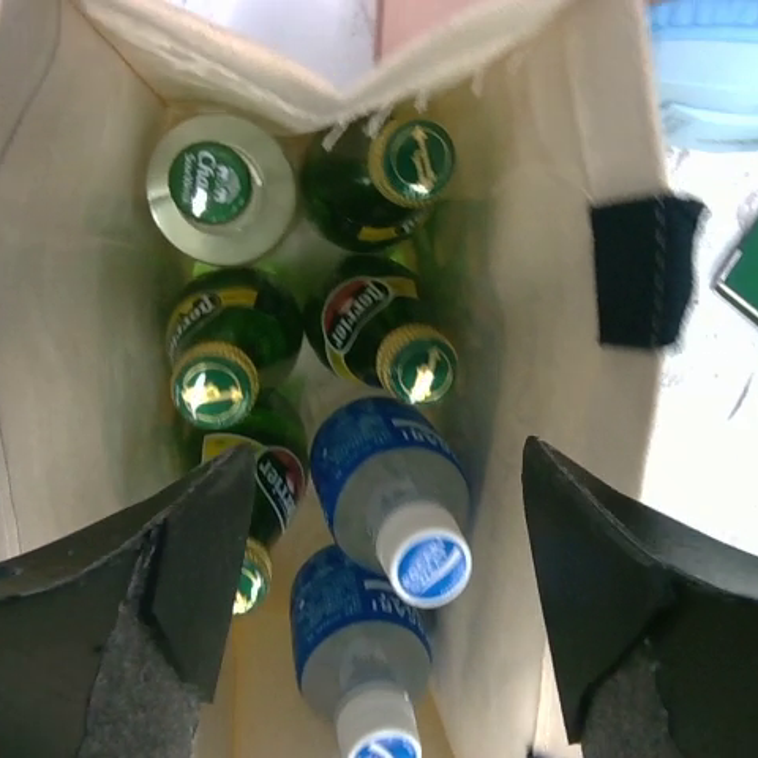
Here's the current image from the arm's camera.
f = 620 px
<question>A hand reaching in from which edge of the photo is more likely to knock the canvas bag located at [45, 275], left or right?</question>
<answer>left</answer>
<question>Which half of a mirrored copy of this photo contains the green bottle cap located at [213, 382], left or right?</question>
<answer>right</answer>
